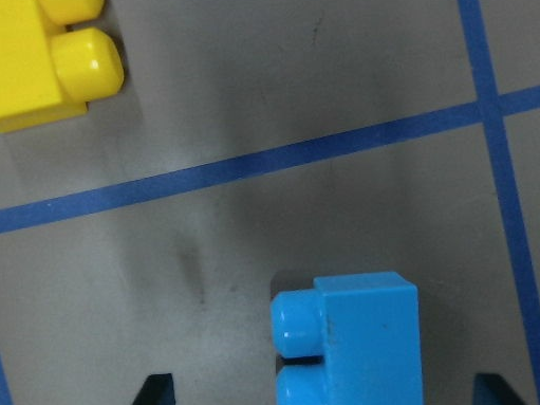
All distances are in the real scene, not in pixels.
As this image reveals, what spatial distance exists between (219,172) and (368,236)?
71mm

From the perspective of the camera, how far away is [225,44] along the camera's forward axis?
211mm

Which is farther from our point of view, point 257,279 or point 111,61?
point 257,279

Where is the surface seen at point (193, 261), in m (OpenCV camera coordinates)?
(-0.033, 0.026, 0.215)

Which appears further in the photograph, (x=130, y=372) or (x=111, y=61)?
(x=130, y=372)

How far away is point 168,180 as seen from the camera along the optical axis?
213 mm

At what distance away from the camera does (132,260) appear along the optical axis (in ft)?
0.703

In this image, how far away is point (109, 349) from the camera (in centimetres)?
21.6

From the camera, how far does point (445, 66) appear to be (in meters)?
0.213

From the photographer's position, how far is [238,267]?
216 millimetres

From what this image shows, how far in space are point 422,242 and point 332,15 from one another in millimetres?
107

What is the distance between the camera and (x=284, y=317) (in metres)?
0.195

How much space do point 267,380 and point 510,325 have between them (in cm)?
11.4

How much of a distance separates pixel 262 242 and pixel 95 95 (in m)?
0.090

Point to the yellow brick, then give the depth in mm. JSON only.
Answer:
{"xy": [23, 41], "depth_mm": 181}

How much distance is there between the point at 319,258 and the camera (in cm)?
21.7

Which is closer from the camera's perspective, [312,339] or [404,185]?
[312,339]

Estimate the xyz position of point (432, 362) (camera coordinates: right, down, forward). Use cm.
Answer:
(7.4, 7.3, 22.1)
